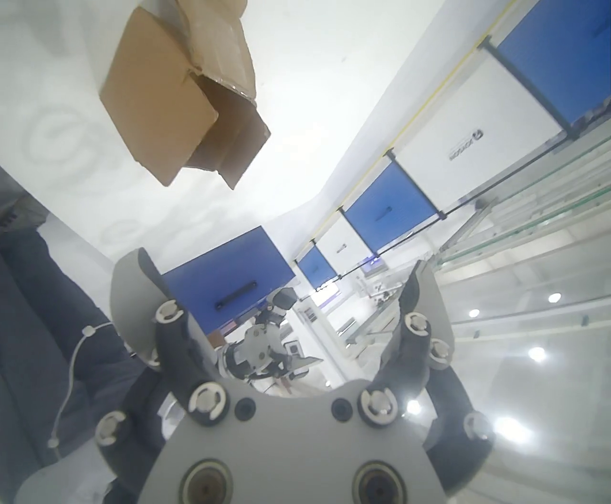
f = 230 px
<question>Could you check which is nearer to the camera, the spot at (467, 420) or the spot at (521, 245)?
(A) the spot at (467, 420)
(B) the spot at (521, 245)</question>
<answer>(A) the spot at (467, 420)</answer>
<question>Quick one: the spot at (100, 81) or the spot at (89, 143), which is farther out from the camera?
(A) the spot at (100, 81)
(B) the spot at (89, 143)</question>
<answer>(B) the spot at (89, 143)</answer>
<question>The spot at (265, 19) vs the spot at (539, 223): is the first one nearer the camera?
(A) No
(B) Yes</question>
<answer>(B) Yes</answer>
